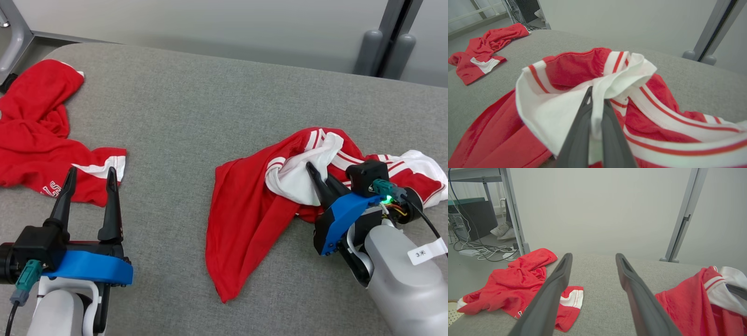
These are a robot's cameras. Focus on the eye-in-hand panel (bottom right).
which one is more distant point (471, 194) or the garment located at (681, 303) point (471, 194)
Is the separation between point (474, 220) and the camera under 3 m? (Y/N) Y.
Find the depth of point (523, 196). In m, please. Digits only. 0.704
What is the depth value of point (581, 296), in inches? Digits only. 9.5
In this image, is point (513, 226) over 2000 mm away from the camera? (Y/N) N.
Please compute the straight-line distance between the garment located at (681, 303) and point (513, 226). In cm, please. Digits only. 112.8
